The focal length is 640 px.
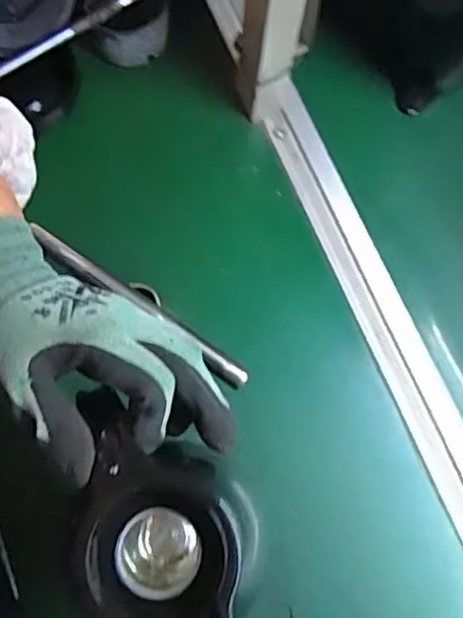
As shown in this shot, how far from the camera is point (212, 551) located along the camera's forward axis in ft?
1.030

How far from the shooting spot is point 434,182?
23.51 inches

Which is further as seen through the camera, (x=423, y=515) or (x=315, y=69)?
(x=315, y=69)

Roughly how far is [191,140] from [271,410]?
0.250m

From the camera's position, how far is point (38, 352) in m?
0.319

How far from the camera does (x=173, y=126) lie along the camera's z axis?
578mm

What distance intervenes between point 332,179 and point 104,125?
21.2 centimetres

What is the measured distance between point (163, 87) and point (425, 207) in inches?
10.45

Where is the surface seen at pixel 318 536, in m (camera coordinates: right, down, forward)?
(0.066, 0.174, 0.493)

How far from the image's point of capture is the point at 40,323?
0.321 metres

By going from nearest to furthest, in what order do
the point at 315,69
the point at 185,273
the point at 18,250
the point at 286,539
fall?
the point at 18,250
the point at 286,539
the point at 185,273
the point at 315,69

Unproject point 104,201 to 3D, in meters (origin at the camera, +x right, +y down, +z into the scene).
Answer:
(-0.114, -0.096, 0.569)

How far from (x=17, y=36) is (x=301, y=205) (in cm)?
28.0

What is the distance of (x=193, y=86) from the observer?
1.935 ft

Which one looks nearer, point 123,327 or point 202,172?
point 123,327

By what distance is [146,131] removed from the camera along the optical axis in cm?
57.9

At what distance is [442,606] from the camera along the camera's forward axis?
0.475 m

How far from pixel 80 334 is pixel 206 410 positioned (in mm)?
79

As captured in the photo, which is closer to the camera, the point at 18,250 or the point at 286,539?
the point at 18,250

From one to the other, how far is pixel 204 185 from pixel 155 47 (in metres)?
0.134

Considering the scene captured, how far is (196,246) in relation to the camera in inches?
21.95

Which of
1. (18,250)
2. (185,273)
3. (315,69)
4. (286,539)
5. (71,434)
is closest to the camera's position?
(71,434)

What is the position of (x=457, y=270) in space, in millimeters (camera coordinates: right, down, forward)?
(204, -35, 594)
